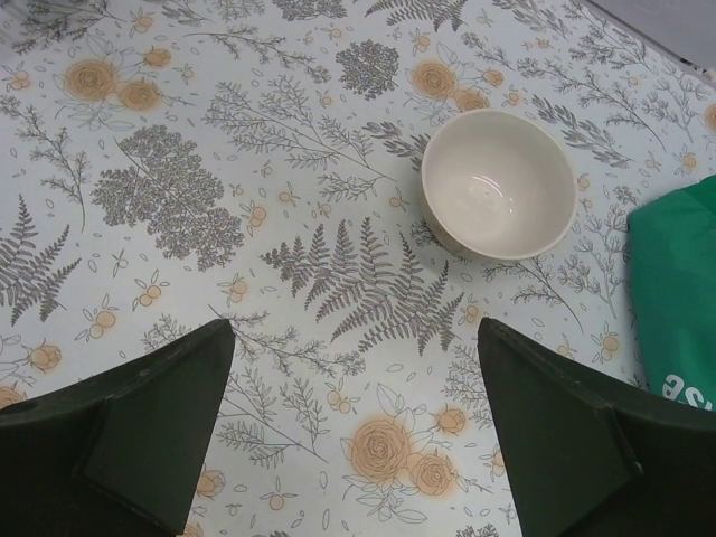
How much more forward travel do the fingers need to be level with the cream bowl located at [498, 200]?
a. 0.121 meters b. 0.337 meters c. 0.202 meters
c.
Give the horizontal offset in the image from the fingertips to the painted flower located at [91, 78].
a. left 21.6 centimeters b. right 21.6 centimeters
a.
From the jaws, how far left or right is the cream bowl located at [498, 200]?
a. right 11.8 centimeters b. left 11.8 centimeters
a.
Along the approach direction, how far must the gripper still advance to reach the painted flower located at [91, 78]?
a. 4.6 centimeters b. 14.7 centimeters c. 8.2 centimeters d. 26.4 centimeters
d.
